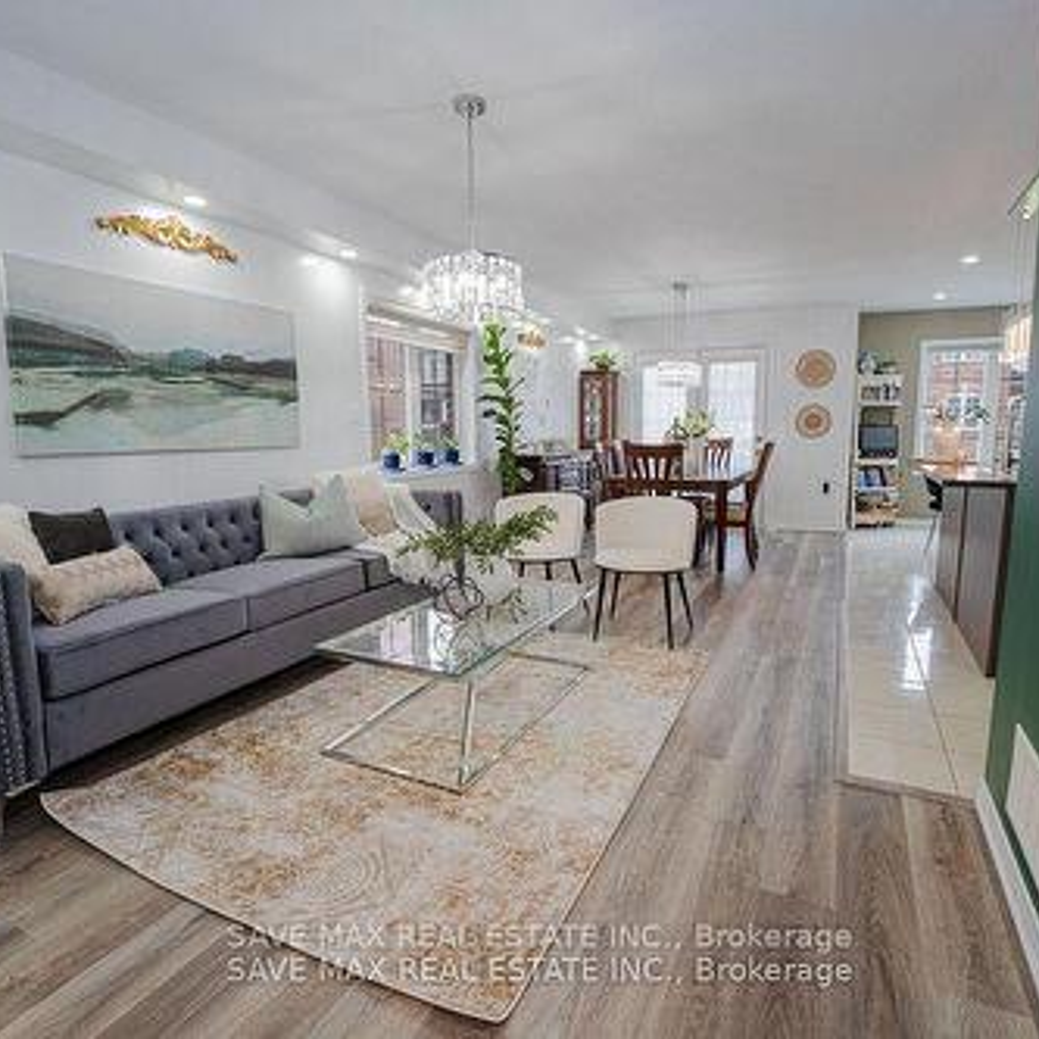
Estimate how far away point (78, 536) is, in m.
2.684
